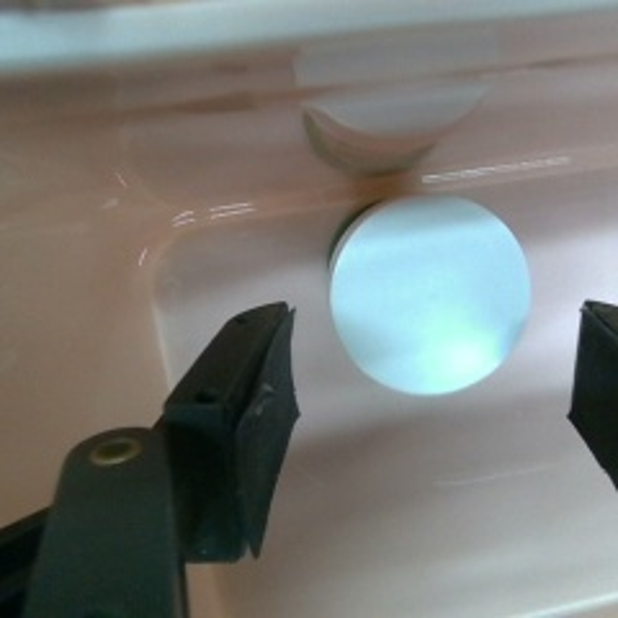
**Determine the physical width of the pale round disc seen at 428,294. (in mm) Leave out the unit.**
39

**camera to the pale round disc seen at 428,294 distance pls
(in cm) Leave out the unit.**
10.8

